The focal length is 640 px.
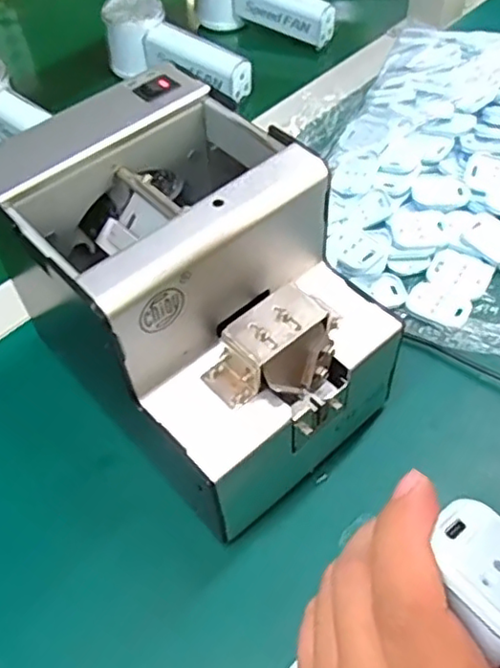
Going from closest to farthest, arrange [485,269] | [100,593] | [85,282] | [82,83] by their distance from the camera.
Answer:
[85,282] → [100,593] → [485,269] → [82,83]

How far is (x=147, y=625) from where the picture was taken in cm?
31.7

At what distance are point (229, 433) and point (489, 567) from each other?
5.28 inches

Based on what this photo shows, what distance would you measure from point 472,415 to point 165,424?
18.7 centimetres

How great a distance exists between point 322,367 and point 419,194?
0.726 ft

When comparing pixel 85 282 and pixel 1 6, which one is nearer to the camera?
pixel 85 282

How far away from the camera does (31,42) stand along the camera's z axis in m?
0.89

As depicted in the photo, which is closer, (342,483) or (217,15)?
(342,483)

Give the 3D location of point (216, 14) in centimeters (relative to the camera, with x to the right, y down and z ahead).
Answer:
(-3.5, -33.3, 67.3)

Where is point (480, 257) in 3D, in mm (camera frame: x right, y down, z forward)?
(157, -52, 434)

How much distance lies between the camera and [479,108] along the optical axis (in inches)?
19.67

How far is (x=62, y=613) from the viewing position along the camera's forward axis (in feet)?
1.07

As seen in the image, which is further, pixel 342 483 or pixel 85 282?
pixel 342 483

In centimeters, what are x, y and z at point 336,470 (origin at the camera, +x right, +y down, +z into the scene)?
(4.7, 7.5, 35.2)

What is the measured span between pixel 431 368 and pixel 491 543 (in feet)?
0.72

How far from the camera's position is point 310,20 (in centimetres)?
62.0

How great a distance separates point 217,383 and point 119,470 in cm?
10.4

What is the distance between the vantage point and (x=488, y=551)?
177 millimetres

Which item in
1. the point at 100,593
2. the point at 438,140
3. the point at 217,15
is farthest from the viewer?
the point at 217,15

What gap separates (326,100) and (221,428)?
0.34 metres

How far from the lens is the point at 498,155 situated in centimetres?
47.3

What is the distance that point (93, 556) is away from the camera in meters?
0.34

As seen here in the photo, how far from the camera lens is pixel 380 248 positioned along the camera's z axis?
0.44 meters
